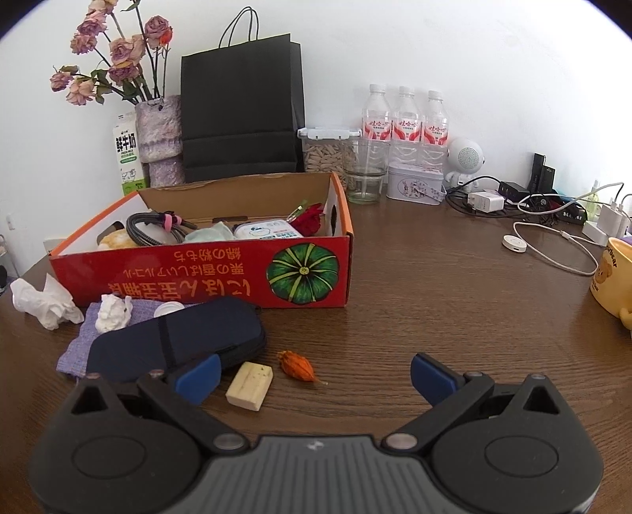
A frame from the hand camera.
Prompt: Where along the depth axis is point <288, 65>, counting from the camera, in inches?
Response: 16.5 in

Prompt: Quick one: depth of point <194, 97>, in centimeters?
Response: 47.8 cm

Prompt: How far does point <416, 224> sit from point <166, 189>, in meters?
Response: 0.397 m

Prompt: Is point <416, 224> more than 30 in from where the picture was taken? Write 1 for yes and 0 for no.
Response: 0

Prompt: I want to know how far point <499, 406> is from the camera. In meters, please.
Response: 0.073 m

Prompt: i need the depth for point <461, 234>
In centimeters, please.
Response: 40.1 cm

